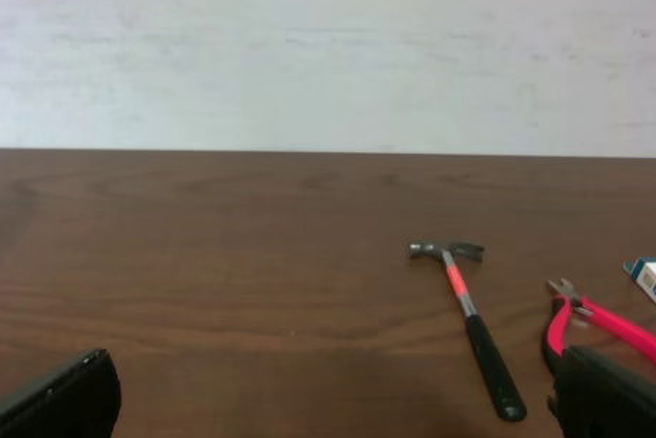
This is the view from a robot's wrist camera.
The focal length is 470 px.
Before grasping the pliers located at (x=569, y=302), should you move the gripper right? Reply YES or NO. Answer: YES.
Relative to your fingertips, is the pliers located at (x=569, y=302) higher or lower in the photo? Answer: Higher.
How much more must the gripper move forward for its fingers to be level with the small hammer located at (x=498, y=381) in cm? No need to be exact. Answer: ~15 cm.
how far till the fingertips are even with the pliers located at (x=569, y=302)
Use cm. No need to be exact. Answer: ~23 cm.
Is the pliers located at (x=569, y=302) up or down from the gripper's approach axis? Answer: Down.
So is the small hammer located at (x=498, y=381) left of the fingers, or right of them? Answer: Right.
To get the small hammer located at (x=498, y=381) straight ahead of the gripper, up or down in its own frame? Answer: Down.
